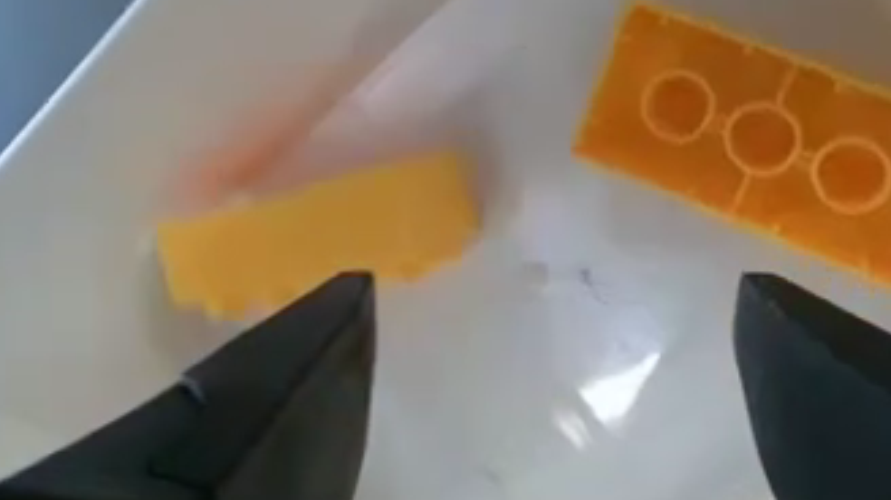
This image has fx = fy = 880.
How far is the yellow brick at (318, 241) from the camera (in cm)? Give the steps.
Physical size ≈ 7.1 cm
Endpoints: (167, 279), (473, 203)
Size in the image = √((473 - 167)² + (279 - 203)²) = 315 px
Depth = focal length × physical size / size in the image = 880 × 7.1 / 315 = 19.8 cm
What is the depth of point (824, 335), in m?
0.088
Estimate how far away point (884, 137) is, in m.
0.149
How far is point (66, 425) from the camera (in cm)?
19.7
